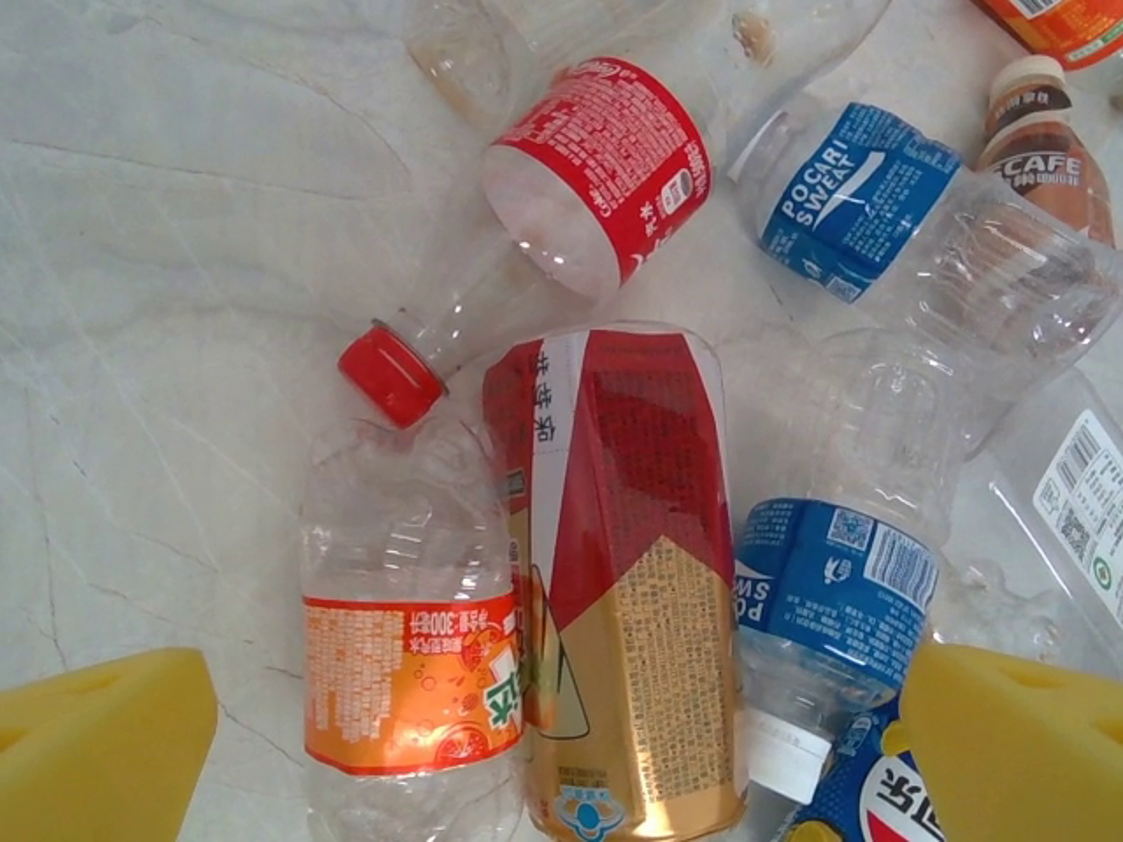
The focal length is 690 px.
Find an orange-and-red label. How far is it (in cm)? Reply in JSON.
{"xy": [411, 683], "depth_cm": 16.5}
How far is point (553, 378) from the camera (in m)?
0.185
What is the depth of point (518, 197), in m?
0.203
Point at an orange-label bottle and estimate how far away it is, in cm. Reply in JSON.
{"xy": [1078, 34], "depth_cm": 36.7}
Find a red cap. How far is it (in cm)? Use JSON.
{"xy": [379, 363], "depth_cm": 19.8}
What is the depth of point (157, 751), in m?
0.080
